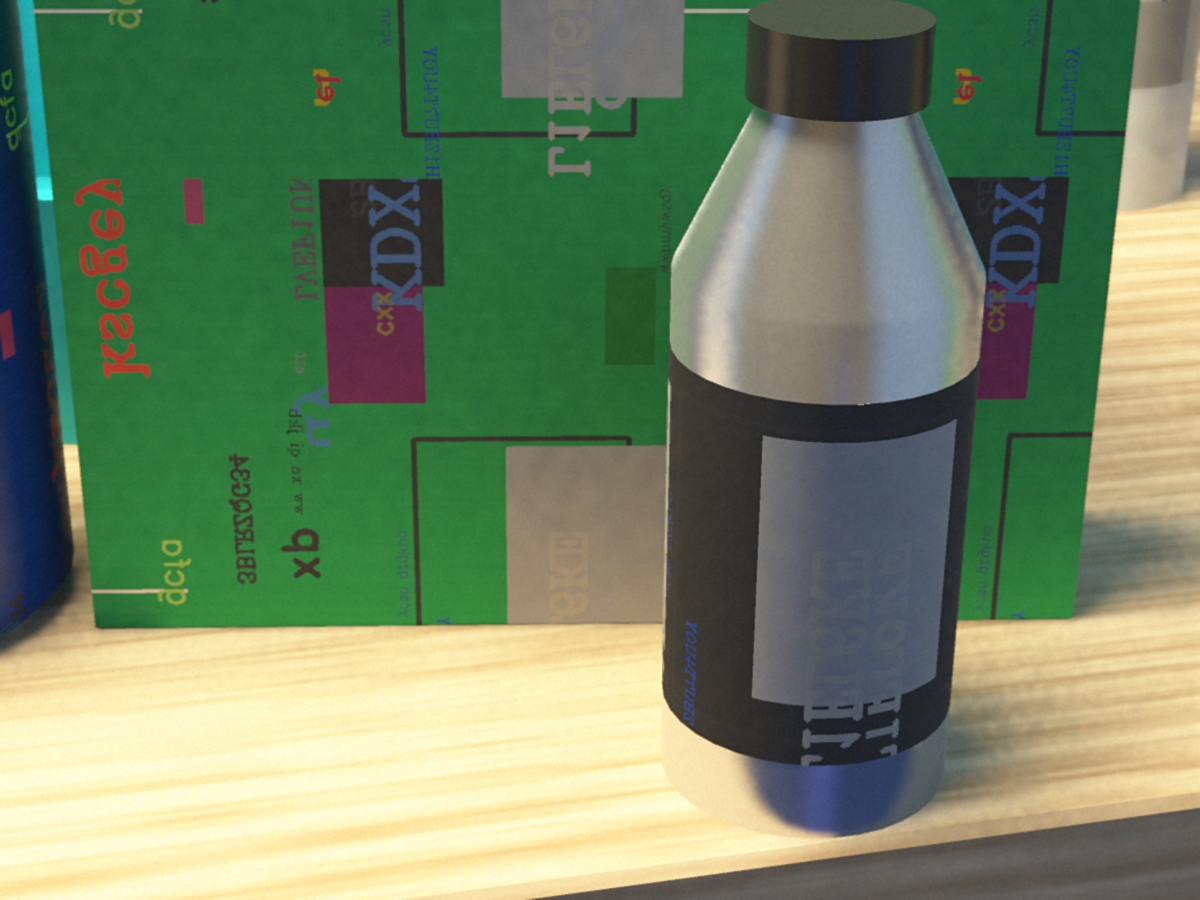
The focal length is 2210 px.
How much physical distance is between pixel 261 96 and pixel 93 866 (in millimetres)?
141

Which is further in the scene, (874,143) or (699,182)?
(699,182)

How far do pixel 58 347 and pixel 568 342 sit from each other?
155mm

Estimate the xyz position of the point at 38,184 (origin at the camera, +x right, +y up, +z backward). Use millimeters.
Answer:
(-181, 85, -710)

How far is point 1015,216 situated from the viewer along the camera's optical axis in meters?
0.421

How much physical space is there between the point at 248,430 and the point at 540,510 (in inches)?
2.36

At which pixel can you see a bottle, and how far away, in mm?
(819, 437), 354 mm

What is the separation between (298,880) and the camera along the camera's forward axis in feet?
1.226

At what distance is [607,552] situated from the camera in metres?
0.448

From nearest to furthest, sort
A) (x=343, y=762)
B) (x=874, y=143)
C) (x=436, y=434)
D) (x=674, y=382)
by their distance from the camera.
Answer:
1. (x=874, y=143)
2. (x=674, y=382)
3. (x=343, y=762)
4. (x=436, y=434)

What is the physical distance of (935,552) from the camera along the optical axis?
14.62 inches

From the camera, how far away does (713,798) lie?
0.390m

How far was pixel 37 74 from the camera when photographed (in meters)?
0.704

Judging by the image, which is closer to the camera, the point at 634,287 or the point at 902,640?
the point at 902,640

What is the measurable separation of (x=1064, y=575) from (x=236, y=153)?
18.7 cm

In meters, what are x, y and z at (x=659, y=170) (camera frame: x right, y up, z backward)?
(0.011, 0.052, -0.415)

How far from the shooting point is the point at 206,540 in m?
0.443

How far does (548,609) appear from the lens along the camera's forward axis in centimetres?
45.3
